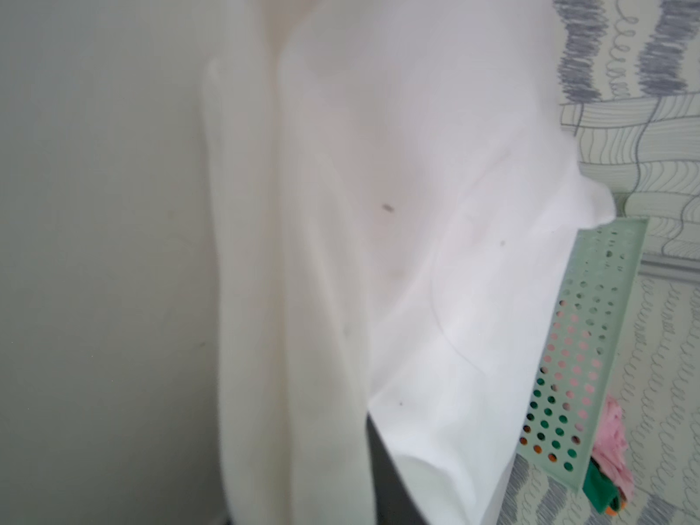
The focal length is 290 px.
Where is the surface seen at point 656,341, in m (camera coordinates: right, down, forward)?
(0.518, 0.124, 0.550)

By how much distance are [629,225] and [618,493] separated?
316 millimetres

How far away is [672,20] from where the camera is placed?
22.9cm

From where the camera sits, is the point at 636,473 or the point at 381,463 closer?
the point at 381,463

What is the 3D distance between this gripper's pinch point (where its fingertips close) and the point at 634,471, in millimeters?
668

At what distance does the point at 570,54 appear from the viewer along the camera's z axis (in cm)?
25.9

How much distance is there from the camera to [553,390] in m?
0.392

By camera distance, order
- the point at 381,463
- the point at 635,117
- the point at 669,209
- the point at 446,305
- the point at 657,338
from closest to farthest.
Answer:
1. the point at 381,463
2. the point at 446,305
3. the point at 635,117
4. the point at 669,209
5. the point at 657,338

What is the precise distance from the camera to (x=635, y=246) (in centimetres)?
39.5

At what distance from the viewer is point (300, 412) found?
8.0 cm

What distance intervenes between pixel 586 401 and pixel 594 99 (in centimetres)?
30.8

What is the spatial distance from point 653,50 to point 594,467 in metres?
0.427

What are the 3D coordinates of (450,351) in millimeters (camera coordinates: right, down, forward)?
(41, 34, 126)

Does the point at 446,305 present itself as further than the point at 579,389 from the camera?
No

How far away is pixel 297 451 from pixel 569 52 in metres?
0.338

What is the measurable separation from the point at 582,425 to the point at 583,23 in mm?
379

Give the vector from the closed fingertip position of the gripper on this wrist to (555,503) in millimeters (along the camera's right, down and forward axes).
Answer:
(359, 340, 452)

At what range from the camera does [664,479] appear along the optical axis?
1.615ft

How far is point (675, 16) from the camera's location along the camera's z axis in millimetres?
226

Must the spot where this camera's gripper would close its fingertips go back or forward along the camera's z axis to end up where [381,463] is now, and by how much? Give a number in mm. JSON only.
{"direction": "back", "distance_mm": 25}

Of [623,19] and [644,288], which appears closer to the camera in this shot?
[623,19]

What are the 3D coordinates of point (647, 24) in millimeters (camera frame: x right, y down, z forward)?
(221, -167, 235)

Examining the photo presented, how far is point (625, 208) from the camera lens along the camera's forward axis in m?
0.422

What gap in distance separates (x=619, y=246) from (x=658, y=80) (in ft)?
0.645

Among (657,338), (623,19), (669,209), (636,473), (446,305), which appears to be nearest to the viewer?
(446,305)

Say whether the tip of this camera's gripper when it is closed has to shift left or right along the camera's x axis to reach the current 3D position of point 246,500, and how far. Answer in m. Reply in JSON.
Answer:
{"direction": "left", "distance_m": 0.018}

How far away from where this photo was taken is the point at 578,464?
0.357m
